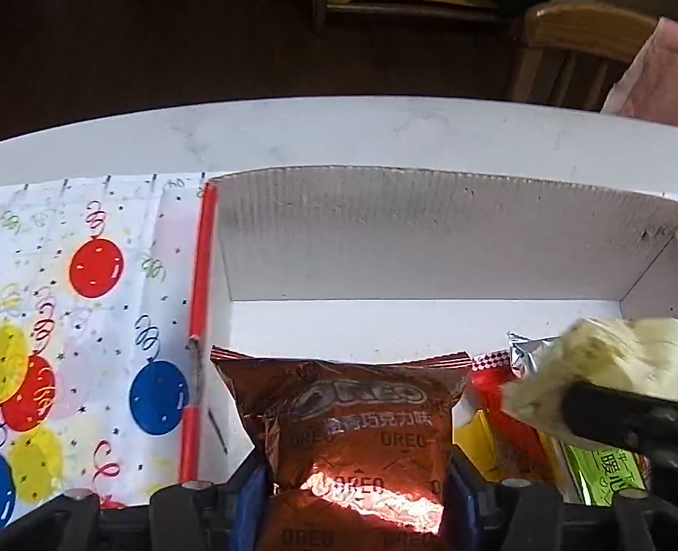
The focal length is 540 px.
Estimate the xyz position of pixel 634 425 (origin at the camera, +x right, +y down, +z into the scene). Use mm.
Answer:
(86, 42, 136)

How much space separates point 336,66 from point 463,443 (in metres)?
1.62

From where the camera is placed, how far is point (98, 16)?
1.91 metres

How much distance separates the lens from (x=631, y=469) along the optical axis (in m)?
0.23

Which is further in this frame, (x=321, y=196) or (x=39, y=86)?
(x=39, y=86)

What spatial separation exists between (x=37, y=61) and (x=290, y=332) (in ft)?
6.50

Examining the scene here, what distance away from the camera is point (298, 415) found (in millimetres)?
138

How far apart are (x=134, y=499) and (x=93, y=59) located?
6.168 ft

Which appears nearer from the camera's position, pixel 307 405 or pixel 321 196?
pixel 307 405

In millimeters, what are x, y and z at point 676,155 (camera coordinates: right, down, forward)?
(348, -134, 475)

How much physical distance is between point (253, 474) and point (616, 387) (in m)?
0.12

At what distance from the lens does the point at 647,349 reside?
160 mm

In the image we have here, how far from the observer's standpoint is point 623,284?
34.0 centimetres

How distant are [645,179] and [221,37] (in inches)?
66.83

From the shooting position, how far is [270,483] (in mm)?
125

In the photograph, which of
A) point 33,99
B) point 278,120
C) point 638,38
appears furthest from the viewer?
point 33,99

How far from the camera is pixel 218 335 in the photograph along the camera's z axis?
0.27m

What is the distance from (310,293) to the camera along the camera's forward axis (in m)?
0.34

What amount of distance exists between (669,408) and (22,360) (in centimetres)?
34.7

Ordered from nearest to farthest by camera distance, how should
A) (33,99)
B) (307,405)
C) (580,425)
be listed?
(307,405)
(580,425)
(33,99)

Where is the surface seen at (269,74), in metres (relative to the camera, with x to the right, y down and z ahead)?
(-0.224, -0.649, 1.652)

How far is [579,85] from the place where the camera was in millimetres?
737

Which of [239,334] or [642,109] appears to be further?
[642,109]
